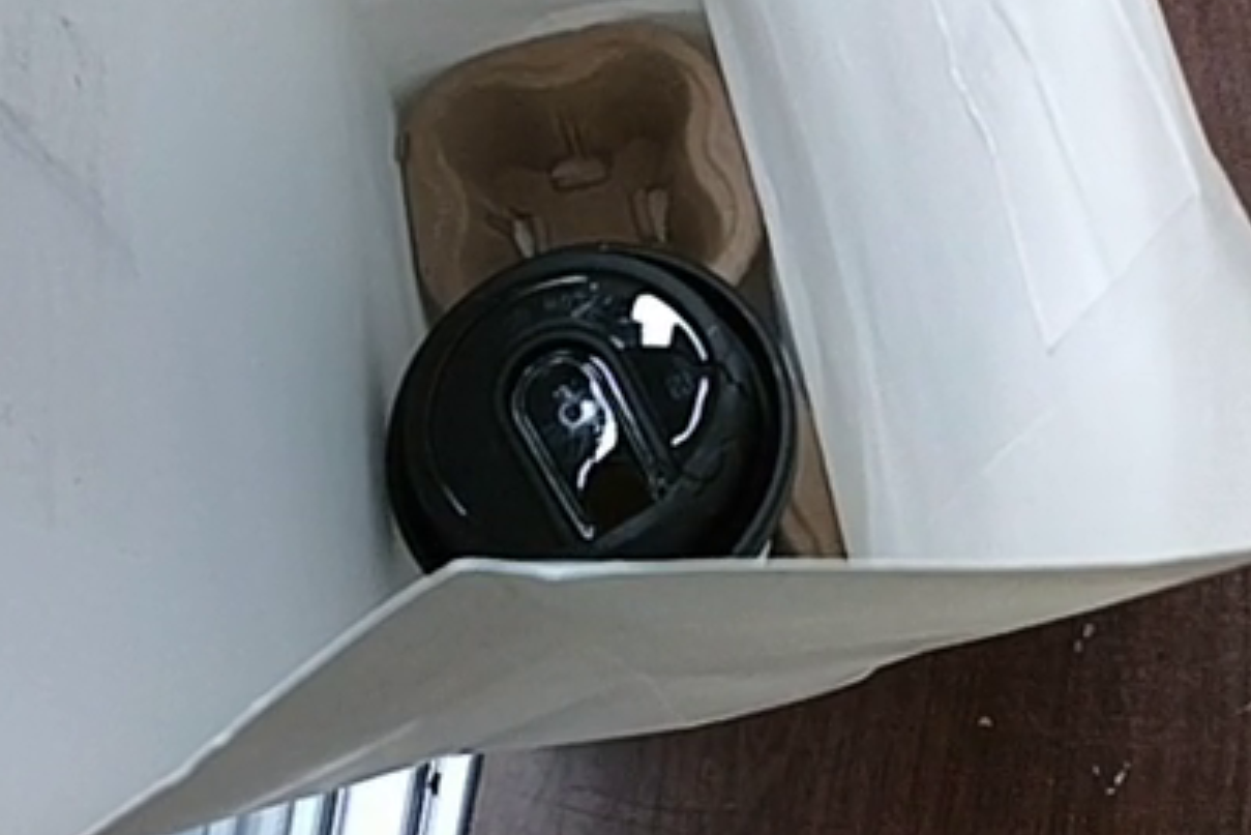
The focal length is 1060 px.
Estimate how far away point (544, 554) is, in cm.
20.4
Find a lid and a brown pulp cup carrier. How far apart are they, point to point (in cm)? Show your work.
Lid: pixel (597, 408), depth ~ 21.1 cm
Brown pulp cup carrier: pixel (597, 135), depth ~ 35.0 cm
Difference across the image ~ 9.3 cm
Depth difference = 35.0 - 21.1 = 13.9 cm
Straight-line distance = sqrt(difference across the image**2 + depth difference**2) = sqrt(9.3**2 + 13.9**2) = 16.7 cm
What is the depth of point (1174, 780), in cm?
28.7
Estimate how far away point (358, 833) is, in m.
0.32
